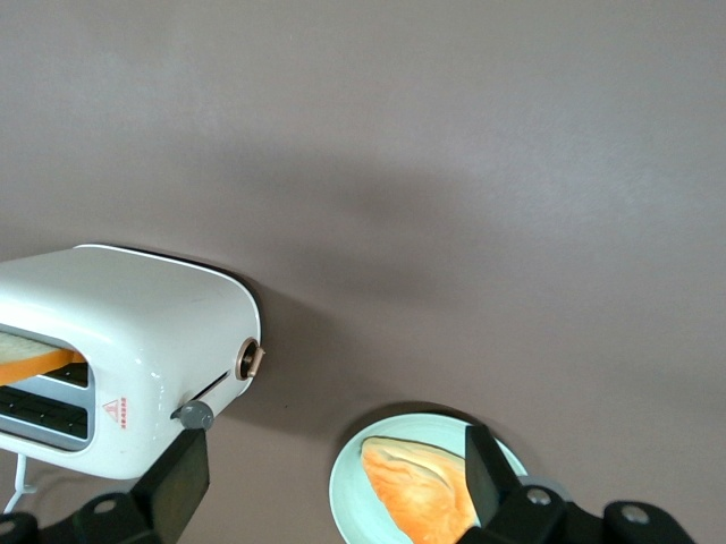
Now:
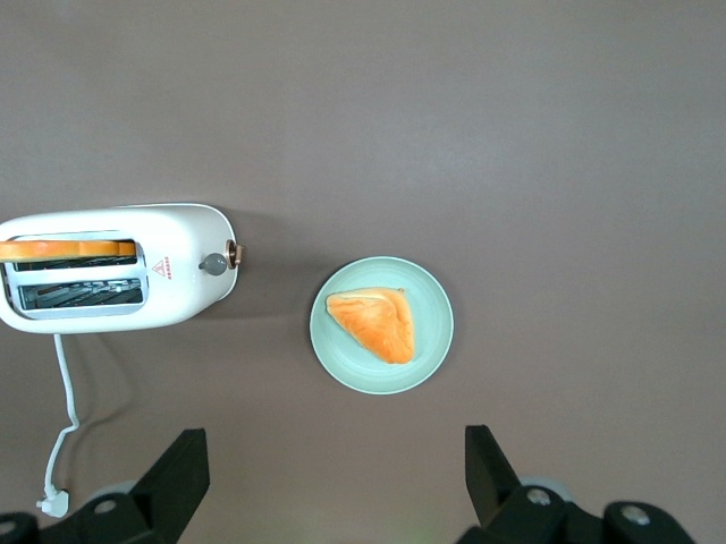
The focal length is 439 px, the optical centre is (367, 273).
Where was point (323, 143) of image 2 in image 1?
[415, 231]
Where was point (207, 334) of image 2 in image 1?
hidden
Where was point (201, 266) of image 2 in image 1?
[174, 415]
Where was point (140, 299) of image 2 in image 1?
[84, 432]
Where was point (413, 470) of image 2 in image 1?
out of view
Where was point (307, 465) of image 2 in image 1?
out of view
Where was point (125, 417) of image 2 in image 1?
[96, 485]
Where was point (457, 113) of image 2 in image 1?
[640, 238]
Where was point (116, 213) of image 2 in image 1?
[70, 312]
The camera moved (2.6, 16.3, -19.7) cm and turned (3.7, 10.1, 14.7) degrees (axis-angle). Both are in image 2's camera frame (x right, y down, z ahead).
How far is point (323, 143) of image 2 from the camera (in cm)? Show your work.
In image 1: (415, 231)
Lens distortion: small
Corrected for the turn = (415, 231) rotated by (-3.7, -10.1, -14.7) degrees = (330, 258)
Parallax in y = 258 − 143 = 115 px
Pixels from centre = 258 − 273 = -15 px
Depth = (focal length × move down − pixels from centre × move ahead) ÷ parallax = (439 × 16.3 − (-15) × (-19.7)) ÷ 115 = (7155.7 − 295.5) ÷ 115 = 6860.2 ÷ 115 = 59.7 cm
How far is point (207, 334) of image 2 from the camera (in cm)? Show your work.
In image 1: hidden, so can't triangulate
Depth by eye ≈ 63.1 cm
